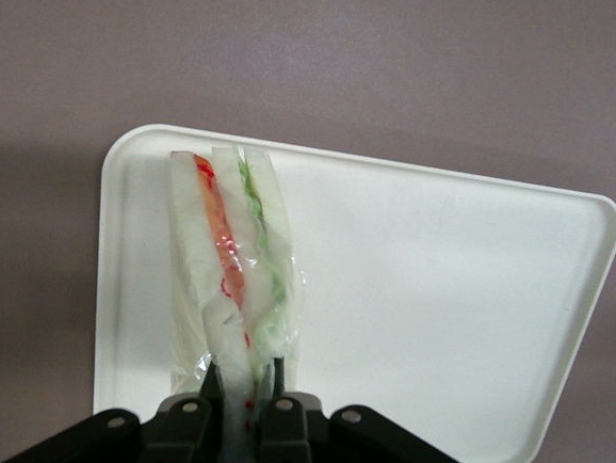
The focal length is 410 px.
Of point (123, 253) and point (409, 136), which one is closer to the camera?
point (123, 253)

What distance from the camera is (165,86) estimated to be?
0.24 m

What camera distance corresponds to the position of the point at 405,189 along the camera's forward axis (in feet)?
0.97

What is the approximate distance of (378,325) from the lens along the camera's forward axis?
0.32 m

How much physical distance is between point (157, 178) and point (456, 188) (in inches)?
8.21

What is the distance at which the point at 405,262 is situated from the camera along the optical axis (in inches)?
12.29

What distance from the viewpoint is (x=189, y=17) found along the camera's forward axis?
0.24 m

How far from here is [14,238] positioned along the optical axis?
0.25 meters

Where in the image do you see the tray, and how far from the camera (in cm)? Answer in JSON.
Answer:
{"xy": [434, 296], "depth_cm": 32.6}

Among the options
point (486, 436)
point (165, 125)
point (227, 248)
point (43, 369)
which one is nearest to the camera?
point (227, 248)

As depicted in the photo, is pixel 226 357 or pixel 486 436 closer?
pixel 226 357

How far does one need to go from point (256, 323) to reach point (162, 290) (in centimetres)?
13.9

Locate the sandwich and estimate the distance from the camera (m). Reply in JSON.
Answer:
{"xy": [232, 281], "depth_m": 0.169}

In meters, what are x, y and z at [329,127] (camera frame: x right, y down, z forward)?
(0.014, -0.068, 0.273)

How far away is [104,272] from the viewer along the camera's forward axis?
0.26 metres

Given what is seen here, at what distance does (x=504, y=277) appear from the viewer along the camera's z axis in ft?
1.10

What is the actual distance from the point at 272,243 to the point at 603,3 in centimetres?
29.2

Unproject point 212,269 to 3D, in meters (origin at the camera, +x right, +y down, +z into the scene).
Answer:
(-0.040, 0.016, 0.170)

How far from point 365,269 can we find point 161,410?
0.678ft
